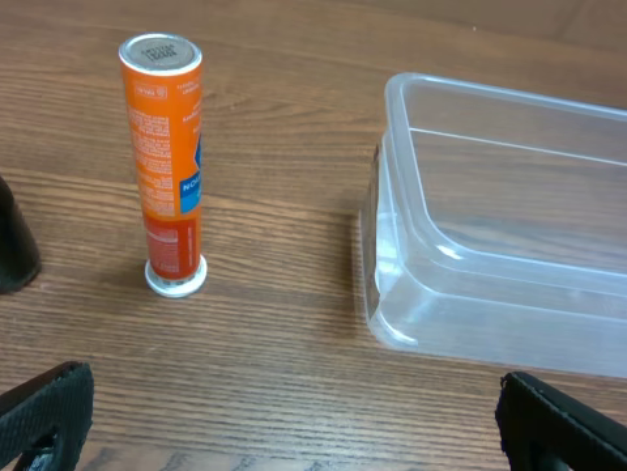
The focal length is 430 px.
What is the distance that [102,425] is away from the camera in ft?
0.611

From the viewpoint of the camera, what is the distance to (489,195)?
11.91 inches

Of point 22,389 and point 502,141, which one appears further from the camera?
point 502,141

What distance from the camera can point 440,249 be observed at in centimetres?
16.1

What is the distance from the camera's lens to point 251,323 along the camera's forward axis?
0.766ft

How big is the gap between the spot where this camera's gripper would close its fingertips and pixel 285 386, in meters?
0.128

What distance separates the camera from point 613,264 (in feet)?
1.054

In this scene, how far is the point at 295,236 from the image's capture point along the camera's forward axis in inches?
11.01

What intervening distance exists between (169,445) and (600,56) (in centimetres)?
68.4

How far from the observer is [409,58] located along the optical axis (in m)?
0.473

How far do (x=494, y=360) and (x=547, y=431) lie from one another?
180 millimetres

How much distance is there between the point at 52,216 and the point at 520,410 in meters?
0.264

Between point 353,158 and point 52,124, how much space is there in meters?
0.227

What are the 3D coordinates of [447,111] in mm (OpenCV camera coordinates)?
(77, -71, 247)

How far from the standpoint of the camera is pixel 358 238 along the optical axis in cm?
28.8

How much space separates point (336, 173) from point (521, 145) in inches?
4.99

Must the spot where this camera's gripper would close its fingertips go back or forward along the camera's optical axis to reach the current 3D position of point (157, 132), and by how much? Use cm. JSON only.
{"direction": "forward", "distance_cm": 5.7}

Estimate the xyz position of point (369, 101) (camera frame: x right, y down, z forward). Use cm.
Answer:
(5.2, -12.6, 40.1)

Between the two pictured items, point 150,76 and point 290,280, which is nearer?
point 150,76

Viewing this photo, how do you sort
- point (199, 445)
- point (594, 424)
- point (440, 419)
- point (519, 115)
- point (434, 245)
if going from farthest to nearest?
point (519, 115) > point (440, 419) > point (199, 445) > point (434, 245) > point (594, 424)

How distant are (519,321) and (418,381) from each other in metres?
0.063

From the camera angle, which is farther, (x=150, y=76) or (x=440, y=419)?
(x=440, y=419)

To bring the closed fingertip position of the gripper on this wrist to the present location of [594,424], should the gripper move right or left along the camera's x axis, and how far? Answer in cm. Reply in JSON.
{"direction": "right", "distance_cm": 5.0}

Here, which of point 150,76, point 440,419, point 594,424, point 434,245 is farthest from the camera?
point 440,419

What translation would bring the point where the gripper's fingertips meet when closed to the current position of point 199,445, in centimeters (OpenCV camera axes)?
(-4.7, 6.2, 9.5)

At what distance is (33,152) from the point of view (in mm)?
280

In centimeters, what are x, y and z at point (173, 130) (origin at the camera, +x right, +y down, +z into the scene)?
(-5.1, -3.8, 15.2)
